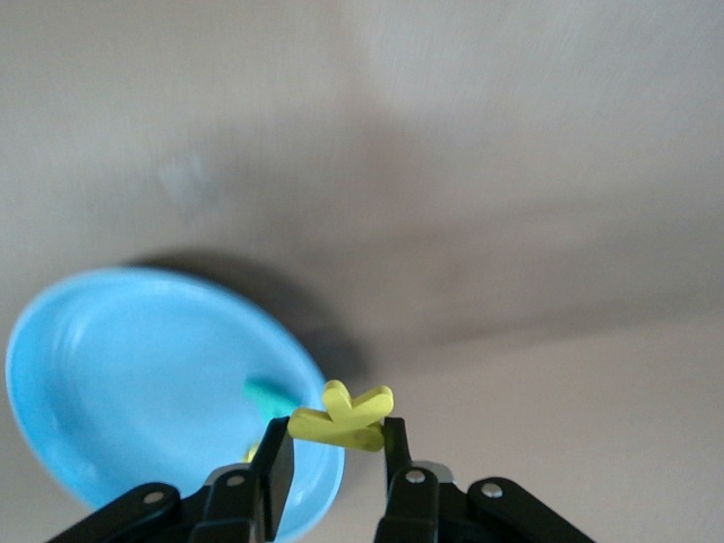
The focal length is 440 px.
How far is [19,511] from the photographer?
1.100 ft

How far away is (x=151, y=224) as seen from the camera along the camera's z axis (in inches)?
8.79

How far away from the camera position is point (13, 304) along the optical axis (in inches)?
10.12

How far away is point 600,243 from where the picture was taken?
0.197 meters

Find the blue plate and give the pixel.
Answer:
(136,373)

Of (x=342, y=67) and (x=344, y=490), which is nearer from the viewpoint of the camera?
(x=342, y=67)

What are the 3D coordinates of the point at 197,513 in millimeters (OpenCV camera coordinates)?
(-42, 59, 109)

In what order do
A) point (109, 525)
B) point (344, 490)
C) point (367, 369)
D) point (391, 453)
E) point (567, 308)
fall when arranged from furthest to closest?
point (344, 490)
point (367, 369)
point (567, 308)
point (391, 453)
point (109, 525)

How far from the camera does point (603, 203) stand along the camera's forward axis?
0.189 metres

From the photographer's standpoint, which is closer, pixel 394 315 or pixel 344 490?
pixel 394 315

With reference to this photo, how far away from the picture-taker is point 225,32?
0.603 feet

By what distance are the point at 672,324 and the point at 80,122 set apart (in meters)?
0.298

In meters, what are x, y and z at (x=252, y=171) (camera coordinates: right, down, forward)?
(-0.053, -0.049, 0.205)

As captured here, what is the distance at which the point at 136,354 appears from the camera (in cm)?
24.9

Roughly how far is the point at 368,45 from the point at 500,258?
0.359ft

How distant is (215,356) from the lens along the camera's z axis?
0.798ft

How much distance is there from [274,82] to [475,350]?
16.0cm

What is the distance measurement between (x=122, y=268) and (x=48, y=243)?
0.044 meters
